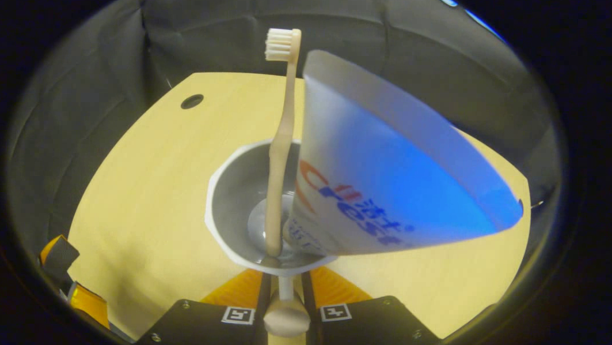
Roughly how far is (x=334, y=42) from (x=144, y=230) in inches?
20.50

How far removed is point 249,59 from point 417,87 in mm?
425

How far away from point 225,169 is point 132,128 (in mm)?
429

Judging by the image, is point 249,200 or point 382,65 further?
point 382,65

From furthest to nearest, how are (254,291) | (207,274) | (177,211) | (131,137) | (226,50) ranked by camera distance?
(226,50) → (131,137) → (177,211) → (207,274) → (254,291)

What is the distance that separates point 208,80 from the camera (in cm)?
37.2

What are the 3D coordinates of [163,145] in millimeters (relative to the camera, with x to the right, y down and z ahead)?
(-249, -58, 253)

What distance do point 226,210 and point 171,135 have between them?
276 millimetres

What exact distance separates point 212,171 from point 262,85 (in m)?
0.24

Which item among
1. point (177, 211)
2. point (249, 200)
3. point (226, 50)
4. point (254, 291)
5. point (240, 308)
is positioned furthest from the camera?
point (226, 50)

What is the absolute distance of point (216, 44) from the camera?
357 millimetres

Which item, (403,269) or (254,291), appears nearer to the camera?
(254,291)

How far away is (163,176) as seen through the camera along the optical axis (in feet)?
0.72

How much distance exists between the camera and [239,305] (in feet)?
0.22

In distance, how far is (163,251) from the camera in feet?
0.54

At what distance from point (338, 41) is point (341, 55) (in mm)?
37

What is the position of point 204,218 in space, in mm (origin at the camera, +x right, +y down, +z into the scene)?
(-124, 64, 195)

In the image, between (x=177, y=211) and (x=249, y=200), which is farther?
(x=177, y=211)

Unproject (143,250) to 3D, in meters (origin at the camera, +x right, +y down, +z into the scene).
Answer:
(-0.221, 0.123, 0.158)

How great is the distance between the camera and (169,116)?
295 mm

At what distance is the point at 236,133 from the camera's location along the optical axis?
269mm

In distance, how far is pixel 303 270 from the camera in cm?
7.9

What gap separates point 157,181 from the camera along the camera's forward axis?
0.709 feet
